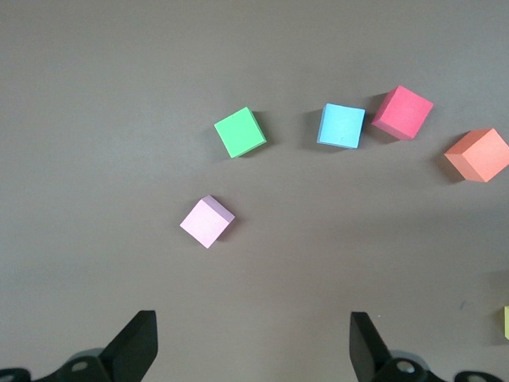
Aiming the end effector at the green block at (239,132) requires, in the camera image, a move up.
The off-center distance of the pink cube at (207,220) from the gripper centerline is 0.100 m to the left.
Projected onto the approach axis, the distance from the fingertips to the pink cube at (207,220) comes to 0.386 m.
Measured along the approach axis, the fingertips are short of the green block at (239,132) by 0.371 m.
Compared with the jaws, the green block at (239,132) is off to the left.
To bring the jaws onto the pink cube at (207,220) vertically in the wrist view, the gripper should travel 0.006 m up.
